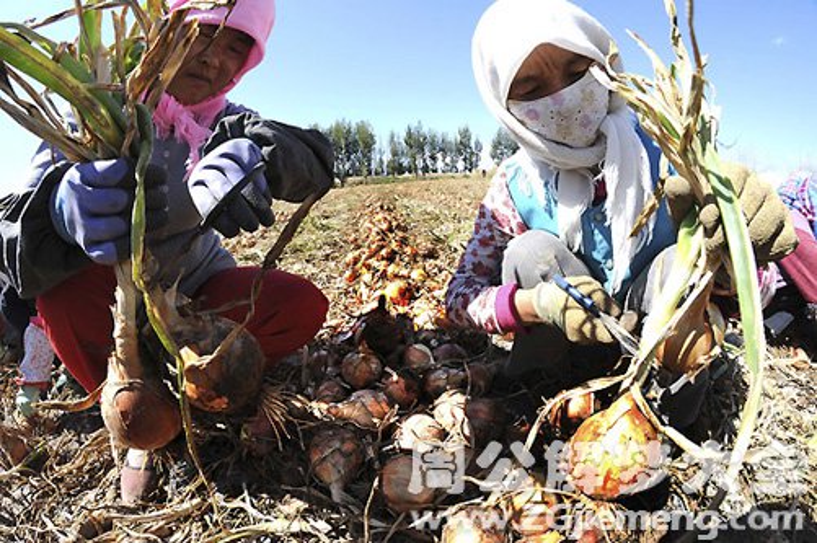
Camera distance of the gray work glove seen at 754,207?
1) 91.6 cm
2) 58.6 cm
2)
